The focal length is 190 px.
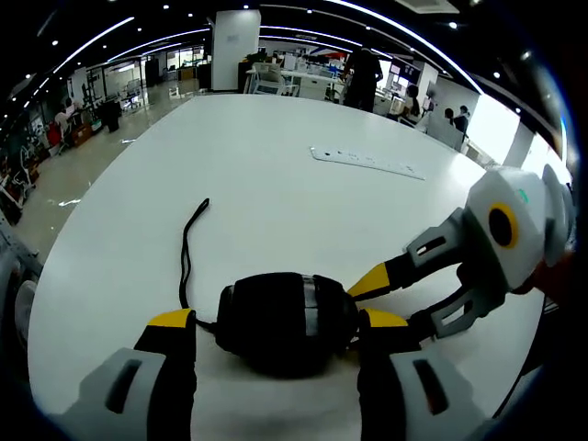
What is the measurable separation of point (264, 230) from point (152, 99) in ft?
17.506

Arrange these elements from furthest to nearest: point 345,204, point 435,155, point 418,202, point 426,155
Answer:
point 435,155 > point 426,155 > point 418,202 > point 345,204

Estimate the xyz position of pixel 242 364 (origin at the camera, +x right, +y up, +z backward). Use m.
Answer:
(-0.034, -0.110, -0.120)

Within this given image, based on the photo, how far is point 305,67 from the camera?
3.553 metres

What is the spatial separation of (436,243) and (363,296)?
0.075 meters

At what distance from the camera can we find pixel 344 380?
4.55 inches

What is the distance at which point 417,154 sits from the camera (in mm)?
501

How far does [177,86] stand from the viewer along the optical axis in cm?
368.4

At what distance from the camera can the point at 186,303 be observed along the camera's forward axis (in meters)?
0.143

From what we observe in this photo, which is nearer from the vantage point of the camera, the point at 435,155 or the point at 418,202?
the point at 418,202

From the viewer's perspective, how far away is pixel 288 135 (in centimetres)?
39.8

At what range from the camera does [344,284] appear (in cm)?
17.9

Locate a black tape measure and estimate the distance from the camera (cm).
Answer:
(286, 322), 7.4 cm

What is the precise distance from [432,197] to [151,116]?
410.9 centimetres

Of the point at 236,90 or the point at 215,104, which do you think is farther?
the point at 236,90

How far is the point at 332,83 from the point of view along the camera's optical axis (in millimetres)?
2391

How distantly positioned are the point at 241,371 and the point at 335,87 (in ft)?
11.199

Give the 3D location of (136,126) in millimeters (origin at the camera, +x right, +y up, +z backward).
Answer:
(-2553, 1663, -2262)
